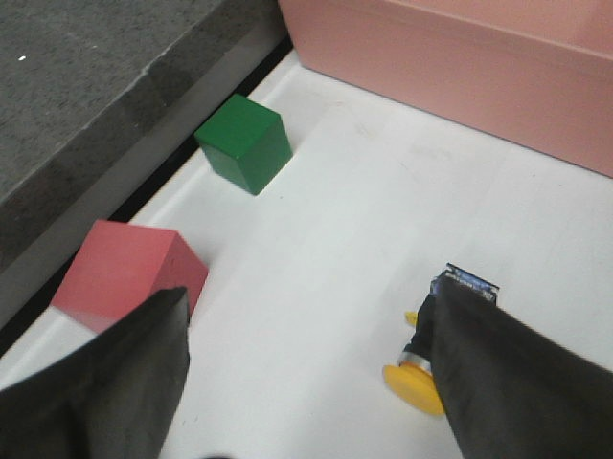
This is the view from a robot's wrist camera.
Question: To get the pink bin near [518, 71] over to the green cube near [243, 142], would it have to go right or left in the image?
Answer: left

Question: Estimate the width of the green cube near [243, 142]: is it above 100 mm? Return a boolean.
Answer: false

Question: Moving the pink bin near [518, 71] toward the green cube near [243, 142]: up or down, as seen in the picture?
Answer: down

